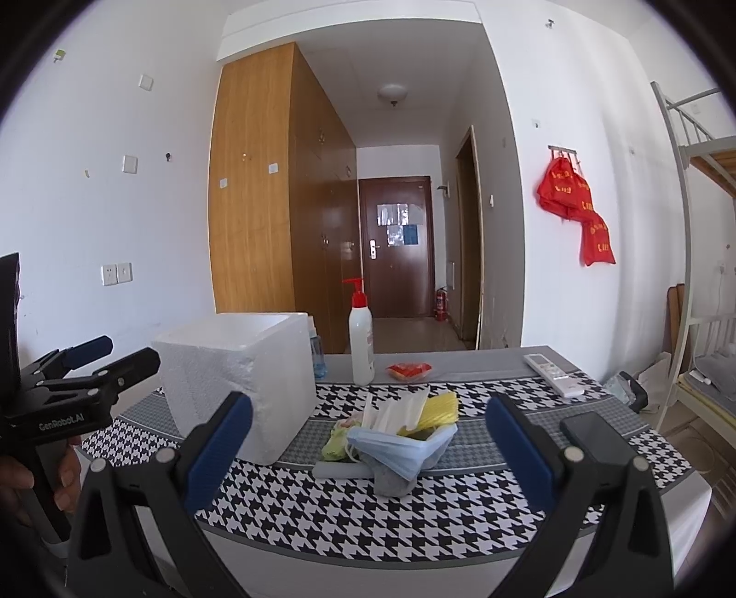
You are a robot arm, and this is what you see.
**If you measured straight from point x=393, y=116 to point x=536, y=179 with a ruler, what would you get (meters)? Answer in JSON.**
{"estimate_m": 2.194}

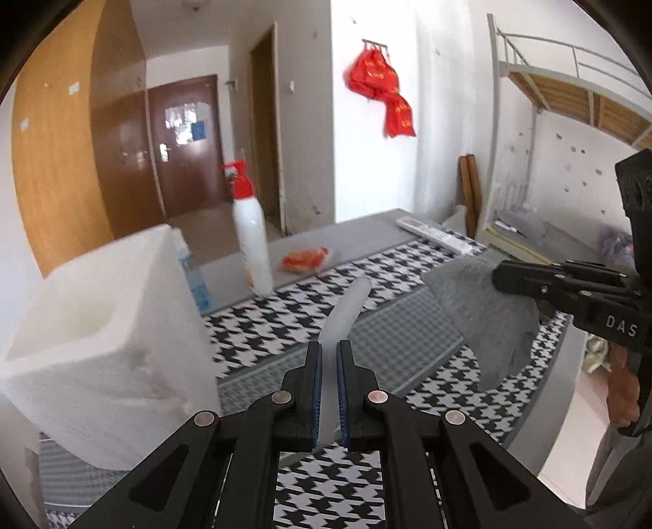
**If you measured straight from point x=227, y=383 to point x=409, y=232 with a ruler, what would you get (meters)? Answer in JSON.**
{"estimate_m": 0.486}

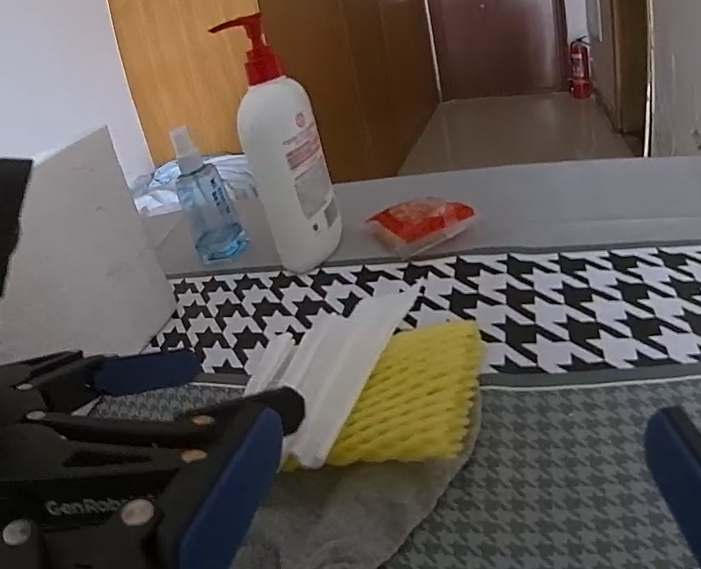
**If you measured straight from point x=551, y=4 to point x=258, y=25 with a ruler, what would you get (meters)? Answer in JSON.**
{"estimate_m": 3.557}

